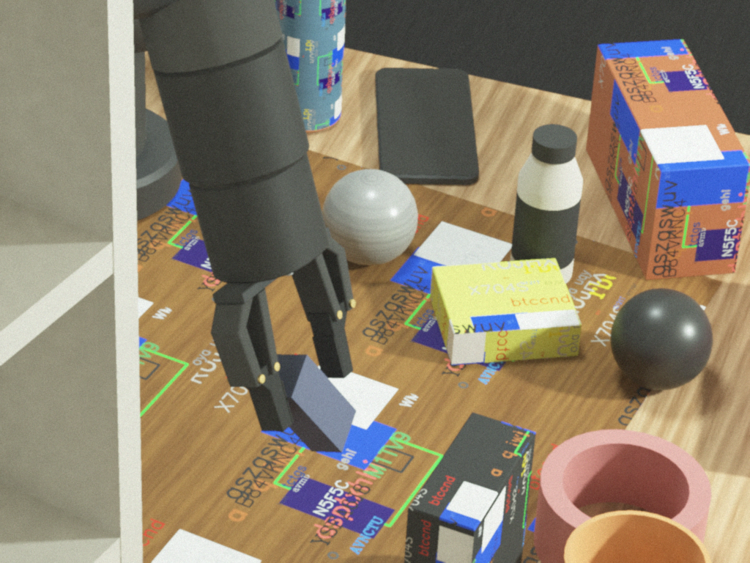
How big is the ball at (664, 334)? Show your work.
Real span ≈ 6.6 cm
Opposite edges: (625, 374), (697, 302)
Span in pixels = √((697 - 625)² + (374 - 302)²) = 102 px
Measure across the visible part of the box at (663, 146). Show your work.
Real span ≈ 19.2 cm
Opposite edges: (616, 43), (722, 274)
Span in pixels = √((722 - 616)² + (274 - 43)²) = 254 px
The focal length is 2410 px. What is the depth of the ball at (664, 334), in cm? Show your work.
Distance = focal length · real span / span in pixels = 2410 · 6.6 / 102 = 155.9 cm
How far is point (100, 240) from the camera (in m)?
1.063
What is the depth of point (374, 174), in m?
1.657
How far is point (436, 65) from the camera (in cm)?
306.1
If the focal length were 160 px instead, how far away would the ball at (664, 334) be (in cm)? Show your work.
Distance = focal length · real span / span in pixels = 160 · 6.6 / 102 = 10.4 cm
